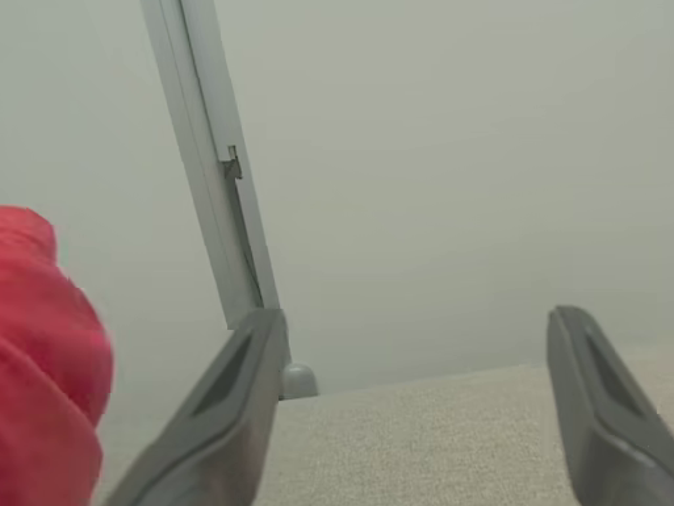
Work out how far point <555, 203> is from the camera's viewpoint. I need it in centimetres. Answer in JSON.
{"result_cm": 68.4}
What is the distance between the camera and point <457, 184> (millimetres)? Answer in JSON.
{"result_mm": 687}
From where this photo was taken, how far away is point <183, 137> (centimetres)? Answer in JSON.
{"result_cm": 69.7}
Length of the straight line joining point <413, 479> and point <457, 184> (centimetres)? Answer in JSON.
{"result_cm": 41.7}
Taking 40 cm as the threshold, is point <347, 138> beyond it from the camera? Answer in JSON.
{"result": true}
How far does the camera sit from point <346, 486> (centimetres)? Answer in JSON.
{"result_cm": 33.1}
